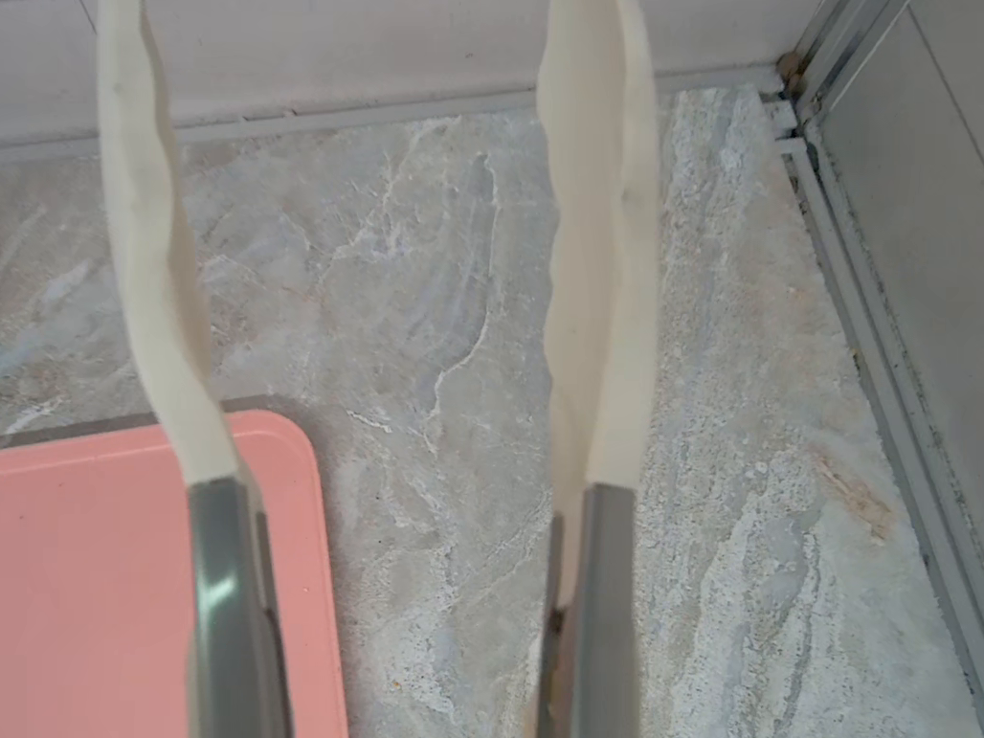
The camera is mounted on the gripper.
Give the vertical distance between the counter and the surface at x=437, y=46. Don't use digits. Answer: Two centimetres
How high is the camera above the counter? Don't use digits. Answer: Thirty-three centimetres
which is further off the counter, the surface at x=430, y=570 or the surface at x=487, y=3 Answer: The surface at x=487, y=3
